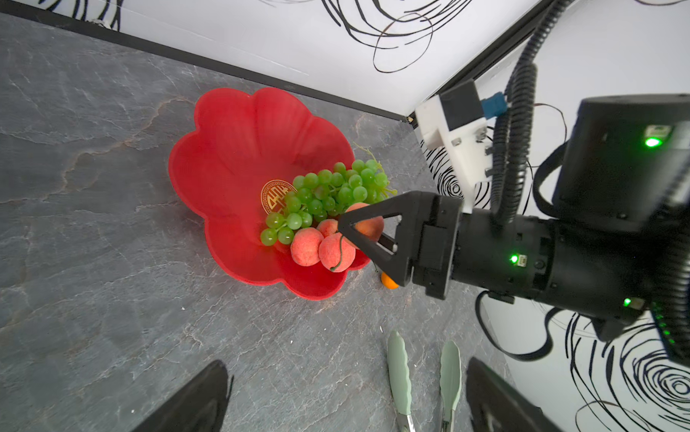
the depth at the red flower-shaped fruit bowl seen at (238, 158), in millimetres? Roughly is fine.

~321 mm.

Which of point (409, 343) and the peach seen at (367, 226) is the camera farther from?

Point (409, 343).

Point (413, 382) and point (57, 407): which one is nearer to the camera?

Point (57, 407).

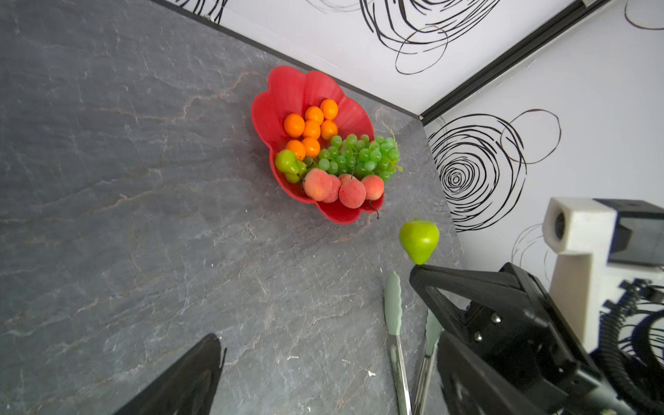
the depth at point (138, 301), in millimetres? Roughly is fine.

~216 mm.

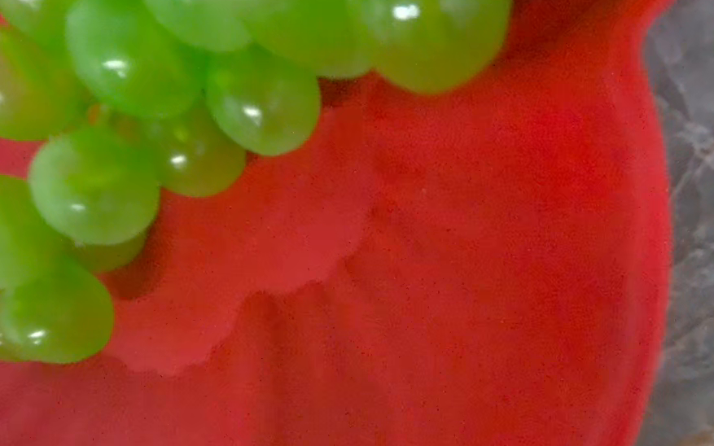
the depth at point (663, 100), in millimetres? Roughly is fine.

~95 mm.

